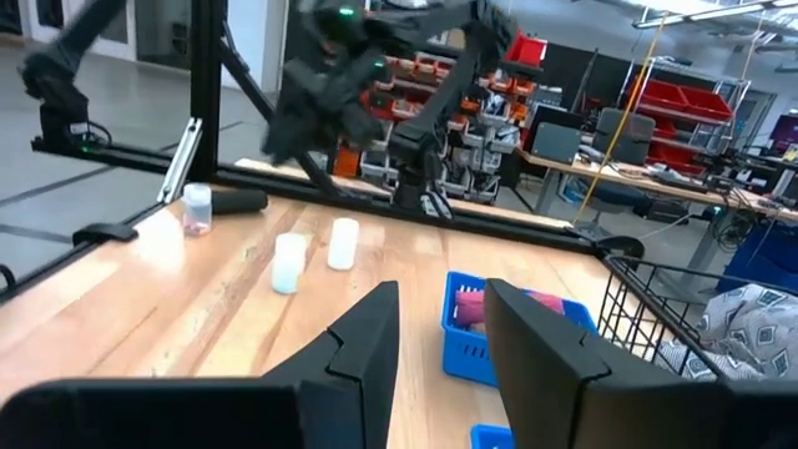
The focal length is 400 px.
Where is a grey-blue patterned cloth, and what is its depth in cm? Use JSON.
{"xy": [746, 326], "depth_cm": 36.8}
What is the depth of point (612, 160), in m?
2.736
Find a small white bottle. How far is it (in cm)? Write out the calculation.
Pixel: (197, 211)
Edges: (197, 183), (197, 235)
Span in the image = 235 − 183 = 52 px
True span ≈ 6.8 cm
Distance = focal length × true span ÷ span in the image = 400 × 6.8 ÷ 52 = 52.3 cm
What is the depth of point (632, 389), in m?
0.048
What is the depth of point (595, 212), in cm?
326.9
